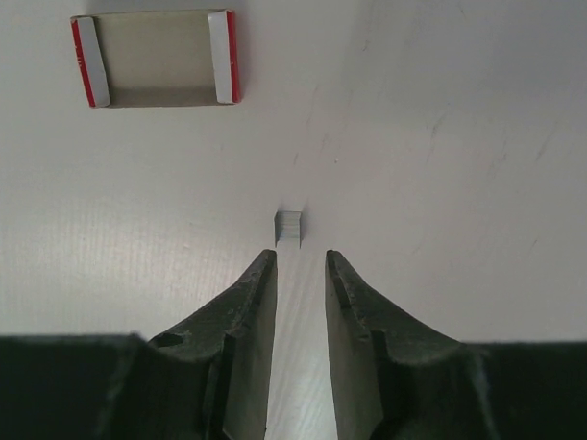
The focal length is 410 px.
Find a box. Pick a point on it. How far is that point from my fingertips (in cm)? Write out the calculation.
Where the fingertips would meet: at (299, 257), depth: about 14.9 cm
Box: at (158, 60), depth: about 18.0 cm
Ahead = object depth - fingertip depth = 18.0 - 14.9 = 3.1 cm
Right of the fingertips: about -6.2 cm
Down from the fingertips: about -8.3 cm
Straight-line distance = sqrt(ahead^2 + right^2 + down^2) = sqrt(3.1^2 + (-6.2)^2 + (-8.3)^2) = 10.8 cm
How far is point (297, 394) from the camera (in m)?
0.256
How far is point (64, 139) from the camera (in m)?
0.200
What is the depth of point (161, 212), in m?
0.212
